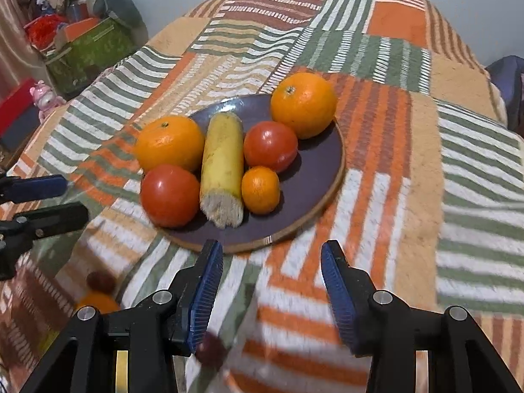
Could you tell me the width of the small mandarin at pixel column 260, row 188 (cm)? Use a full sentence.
Side to side, the width of the small mandarin at pixel column 260, row 188 is about 2.9 cm.

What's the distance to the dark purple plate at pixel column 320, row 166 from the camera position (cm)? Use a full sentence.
Looking through the camera, the dark purple plate at pixel column 320, row 166 is about 21.7 cm away.

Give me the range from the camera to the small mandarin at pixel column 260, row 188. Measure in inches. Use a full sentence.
The distance from the camera to the small mandarin at pixel column 260, row 188 is 7.4 in.

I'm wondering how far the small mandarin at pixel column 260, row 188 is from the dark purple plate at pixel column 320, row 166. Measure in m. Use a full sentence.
The vector from the dark purple plate at pixel column 320, row 166 to the small mandarin at pixel column 260, row 188 has a length of 0.059 m.

